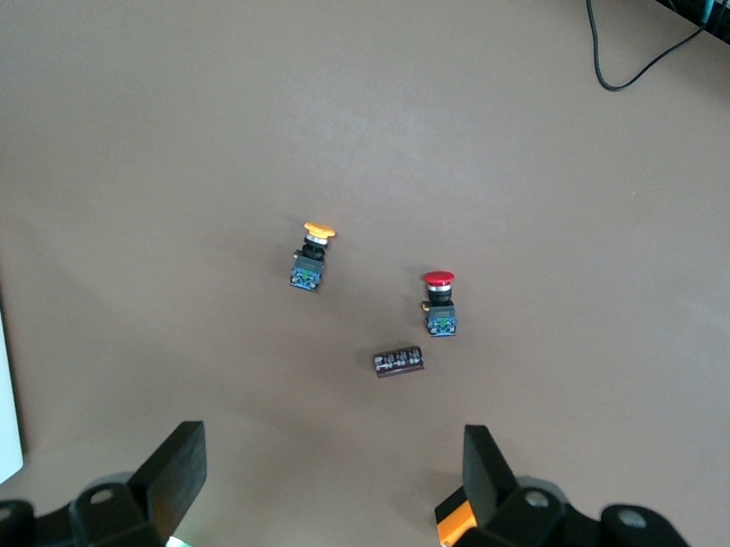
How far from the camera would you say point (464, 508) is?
22.5 inches
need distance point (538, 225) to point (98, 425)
25.7 inches
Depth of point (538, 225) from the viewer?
21.9 inches
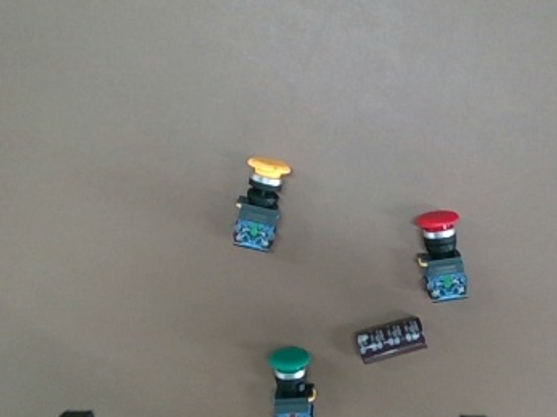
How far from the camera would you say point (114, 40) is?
22.7 inches
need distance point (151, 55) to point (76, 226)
7.0 inches
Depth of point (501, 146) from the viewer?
21.9 inches
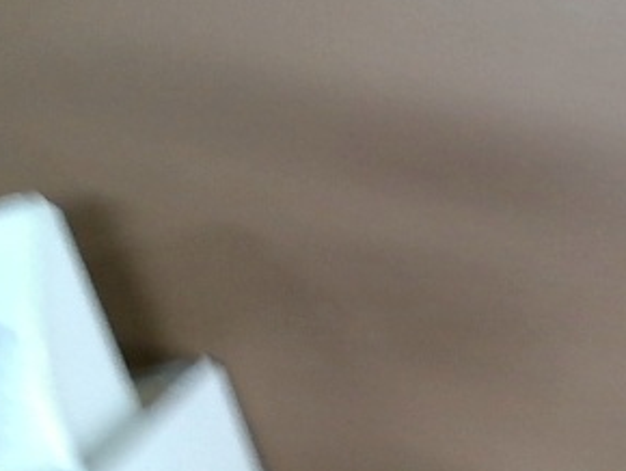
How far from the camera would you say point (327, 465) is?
20.2 inches
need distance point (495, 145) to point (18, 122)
10.6 inches
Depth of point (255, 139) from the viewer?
18.6 inches
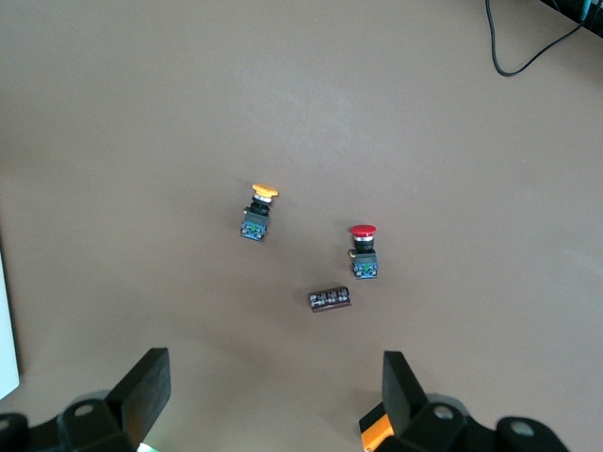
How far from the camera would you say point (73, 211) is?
22.5 inches
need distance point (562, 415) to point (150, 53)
34.9 inches
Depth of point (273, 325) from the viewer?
23.5 inches
